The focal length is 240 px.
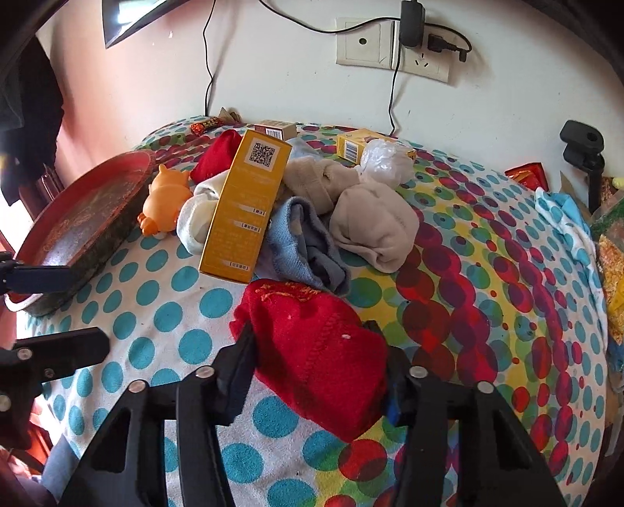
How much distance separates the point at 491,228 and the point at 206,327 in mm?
272

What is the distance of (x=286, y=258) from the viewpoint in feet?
0.418

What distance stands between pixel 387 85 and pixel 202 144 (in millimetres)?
318

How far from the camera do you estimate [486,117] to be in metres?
0.234

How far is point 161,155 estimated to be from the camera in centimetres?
34.4

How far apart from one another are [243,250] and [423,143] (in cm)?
34.4

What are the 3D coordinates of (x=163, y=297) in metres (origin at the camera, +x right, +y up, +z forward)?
(-0.114, -0.025, 0.159)

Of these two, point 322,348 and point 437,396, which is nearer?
point 437,396

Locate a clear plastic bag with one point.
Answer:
[386,160]

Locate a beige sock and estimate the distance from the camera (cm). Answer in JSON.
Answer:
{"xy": [371, 222], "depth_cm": 14.9}

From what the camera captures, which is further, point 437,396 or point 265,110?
point 265,110

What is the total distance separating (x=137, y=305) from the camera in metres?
0.153

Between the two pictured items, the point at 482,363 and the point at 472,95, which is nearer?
the point at 482,363

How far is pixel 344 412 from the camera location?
0.076 m

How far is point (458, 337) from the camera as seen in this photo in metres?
0.131

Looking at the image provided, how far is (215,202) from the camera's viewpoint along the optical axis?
16.0 centimetres

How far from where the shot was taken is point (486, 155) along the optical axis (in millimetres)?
276

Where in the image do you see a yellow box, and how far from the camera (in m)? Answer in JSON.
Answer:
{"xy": [242, 211], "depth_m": 0.123}

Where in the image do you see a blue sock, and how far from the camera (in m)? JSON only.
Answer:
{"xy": [304, 242], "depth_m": 0.129}

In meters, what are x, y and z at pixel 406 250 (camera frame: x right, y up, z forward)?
(0.063, 0.009, 0.150)

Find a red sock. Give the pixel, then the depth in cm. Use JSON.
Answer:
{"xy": [312, 347], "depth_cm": 8.6}

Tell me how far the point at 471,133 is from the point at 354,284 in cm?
32.3
